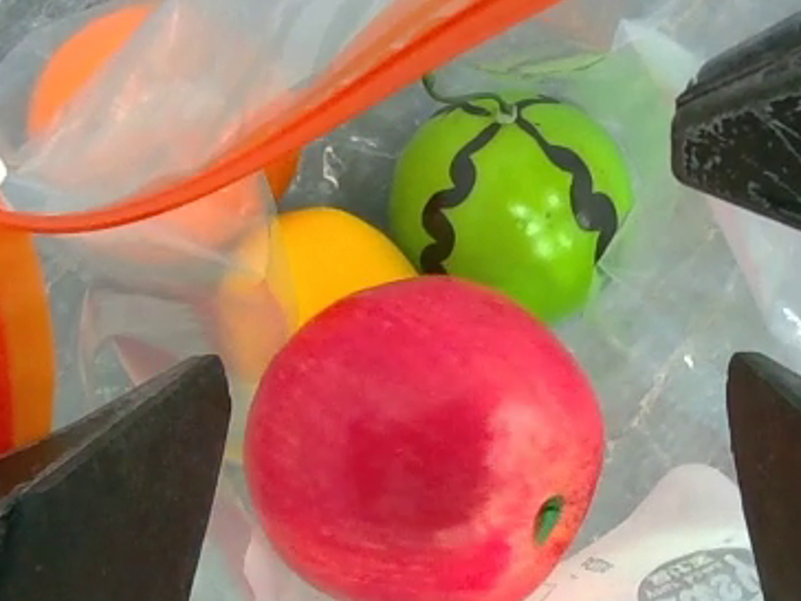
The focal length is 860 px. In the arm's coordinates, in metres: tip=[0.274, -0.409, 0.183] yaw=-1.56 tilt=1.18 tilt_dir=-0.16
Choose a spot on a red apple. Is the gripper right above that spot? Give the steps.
Red apple: at (425, 439)
Spot straight below the gripper: (426, 389)
Error right in the picture ≈ 0.000 m
Error up in the picture ≈ -0.010 m
Picture right, in the arm's axes = (cos(yaw), sin(yaw)) = (cos(-1.56), sin(-1.56)) = (0.011, -1.000)
Picture up, in the arm's axes = (-sin(yaw), cos(yaw)) = (1.000, 0.011)
Move = error right · picture right + error up · picture up = 0.000 · (0.011, -1.000) + (-0.010) · (1.000, 0.011) = (-0.010, 0.000) m
Target = tip + move = (0.274, -0.409) + (-0.010, 0.000) = (0.264, -0.409) m
Length of the move = √((-0.010)² + 0.000²) = 0.010 m
Lined up (within 0.02 m)? 0.010 < 0.02, so yes
